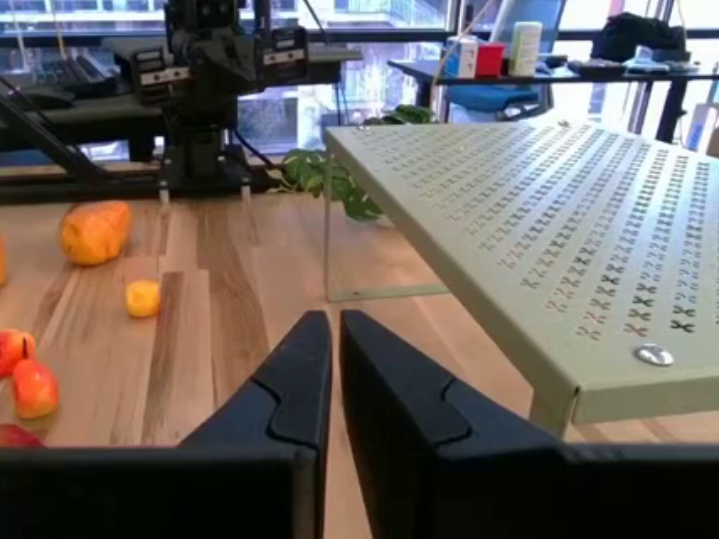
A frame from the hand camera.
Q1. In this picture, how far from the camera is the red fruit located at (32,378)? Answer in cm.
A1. About 33.9 centimeters

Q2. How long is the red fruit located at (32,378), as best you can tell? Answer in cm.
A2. About 3.6 centimeters

